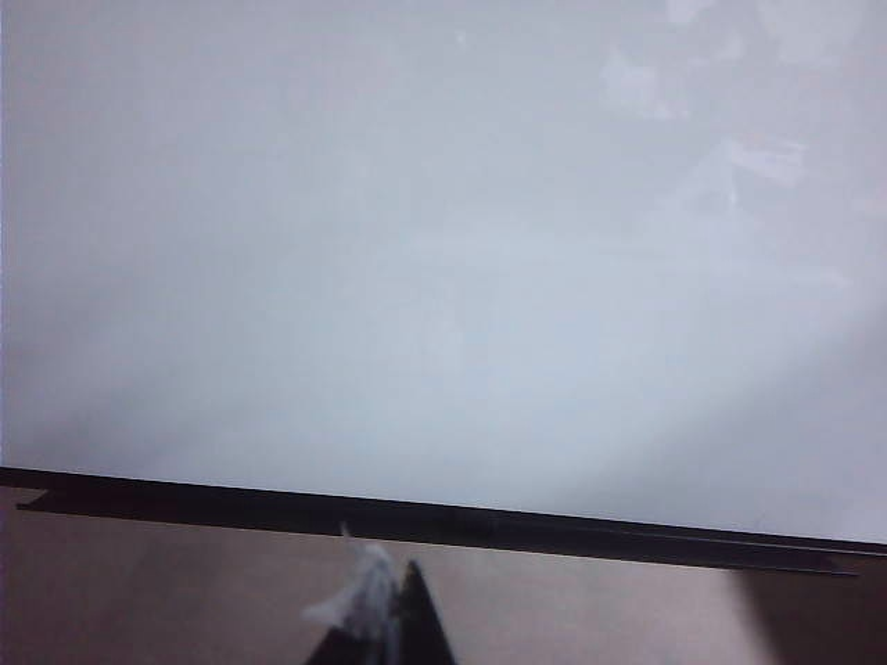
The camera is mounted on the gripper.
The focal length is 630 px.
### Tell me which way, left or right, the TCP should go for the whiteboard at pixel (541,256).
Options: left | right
right

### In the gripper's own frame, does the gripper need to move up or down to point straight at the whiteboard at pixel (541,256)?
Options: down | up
down

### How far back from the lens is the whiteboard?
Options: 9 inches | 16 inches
16 inches

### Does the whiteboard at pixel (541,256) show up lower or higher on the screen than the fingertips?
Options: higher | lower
higher

